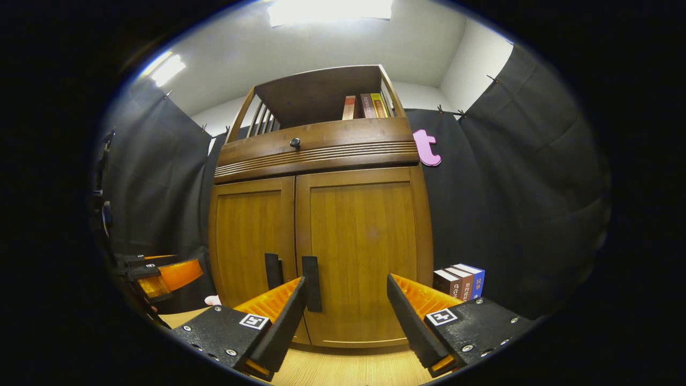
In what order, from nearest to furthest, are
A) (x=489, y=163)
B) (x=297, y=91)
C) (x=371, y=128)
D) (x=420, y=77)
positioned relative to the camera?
(x=371, y=128), (x=297, y=91), (x=489, y=163), (x=420, y=77)

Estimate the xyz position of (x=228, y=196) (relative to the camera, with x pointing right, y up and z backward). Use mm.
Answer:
(-307, 2, -383)

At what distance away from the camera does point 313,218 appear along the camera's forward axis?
1.153ft

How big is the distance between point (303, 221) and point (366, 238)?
0.14 m

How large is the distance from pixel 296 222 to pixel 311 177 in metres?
0.11

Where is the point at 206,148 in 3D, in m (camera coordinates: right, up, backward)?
(-0.979, 0.394, -0.874)

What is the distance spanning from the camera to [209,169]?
87.7 cm

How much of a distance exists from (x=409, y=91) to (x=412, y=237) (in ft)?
5.86

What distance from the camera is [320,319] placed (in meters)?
0.29

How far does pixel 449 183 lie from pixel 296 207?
33.08 inches

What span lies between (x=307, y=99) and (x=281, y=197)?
57.3 centimetres

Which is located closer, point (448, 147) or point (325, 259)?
point (325, 259)

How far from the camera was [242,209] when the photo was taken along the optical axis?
372mm

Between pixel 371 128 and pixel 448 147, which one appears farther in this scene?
pixel 448 147

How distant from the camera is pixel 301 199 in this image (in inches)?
14.27

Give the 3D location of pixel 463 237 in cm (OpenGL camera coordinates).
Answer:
(65.4, -25.1, -74.8)

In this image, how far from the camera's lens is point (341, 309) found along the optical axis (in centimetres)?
29.8

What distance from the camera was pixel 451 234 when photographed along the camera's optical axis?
0.77 m

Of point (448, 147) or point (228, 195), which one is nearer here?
point (228, 195)

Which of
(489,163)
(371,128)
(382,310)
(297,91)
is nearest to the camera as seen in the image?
(382,310)

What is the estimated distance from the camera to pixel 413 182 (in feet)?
1.10

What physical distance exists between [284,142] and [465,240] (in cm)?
98.7

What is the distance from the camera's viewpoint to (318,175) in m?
0.37
